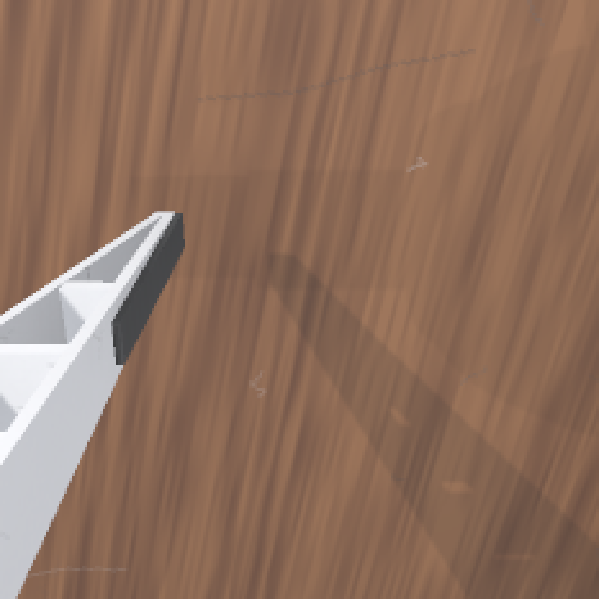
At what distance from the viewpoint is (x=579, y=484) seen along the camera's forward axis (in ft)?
0.590

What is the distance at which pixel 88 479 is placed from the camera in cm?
18.8

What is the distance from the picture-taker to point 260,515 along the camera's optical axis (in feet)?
0.623

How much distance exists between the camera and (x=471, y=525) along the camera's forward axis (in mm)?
188

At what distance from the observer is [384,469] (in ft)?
0.595

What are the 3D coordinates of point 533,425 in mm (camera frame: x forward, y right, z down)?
(173, 48, 25)

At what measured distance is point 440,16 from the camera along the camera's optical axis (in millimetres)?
132

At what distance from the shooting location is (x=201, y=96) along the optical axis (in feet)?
0.469

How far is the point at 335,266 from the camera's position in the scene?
158 mm

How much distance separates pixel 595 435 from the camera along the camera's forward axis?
0.569 feet
